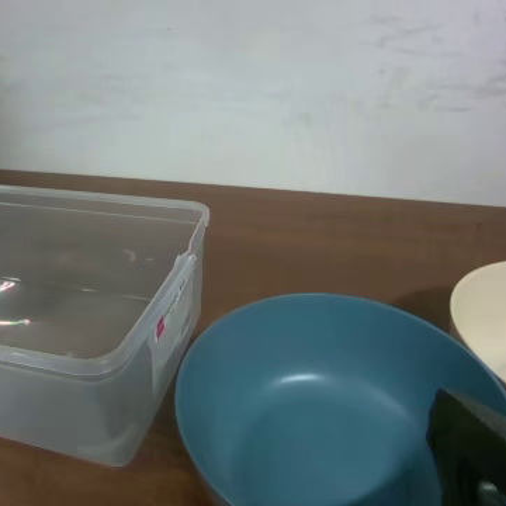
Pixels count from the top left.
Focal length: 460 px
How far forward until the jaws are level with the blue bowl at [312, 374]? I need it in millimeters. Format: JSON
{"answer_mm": 178}
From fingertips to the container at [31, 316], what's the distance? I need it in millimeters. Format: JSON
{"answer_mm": 341}
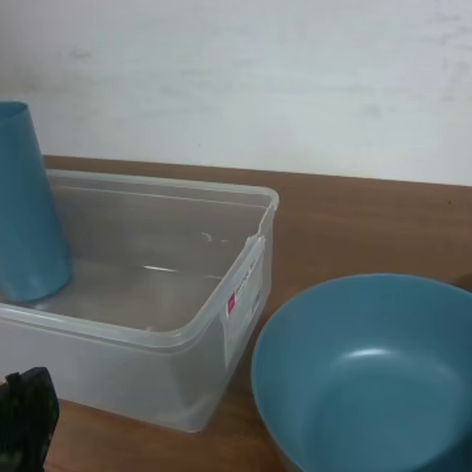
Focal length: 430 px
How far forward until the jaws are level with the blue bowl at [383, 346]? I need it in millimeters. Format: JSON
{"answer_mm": 179}
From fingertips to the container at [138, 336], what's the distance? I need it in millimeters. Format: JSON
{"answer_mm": 147}
